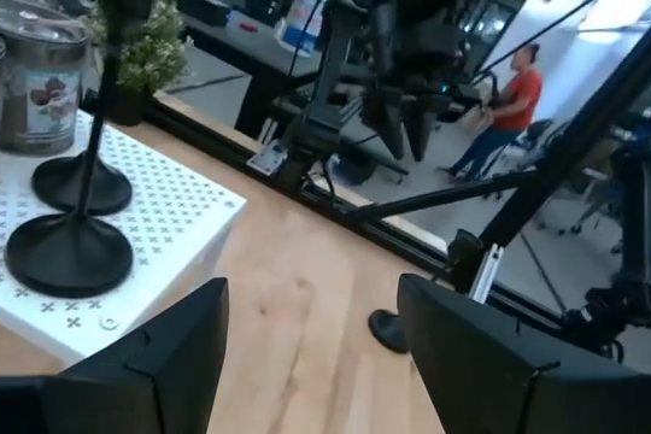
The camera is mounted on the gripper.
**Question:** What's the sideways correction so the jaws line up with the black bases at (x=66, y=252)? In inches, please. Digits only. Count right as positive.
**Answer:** -4.9

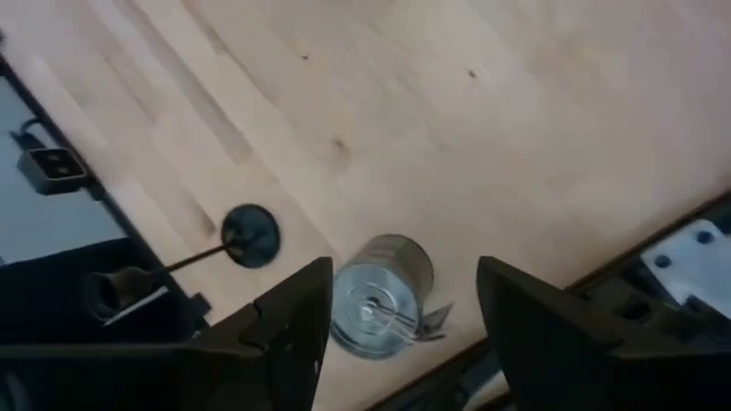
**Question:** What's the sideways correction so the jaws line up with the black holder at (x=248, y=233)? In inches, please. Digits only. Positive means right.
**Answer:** -5.4

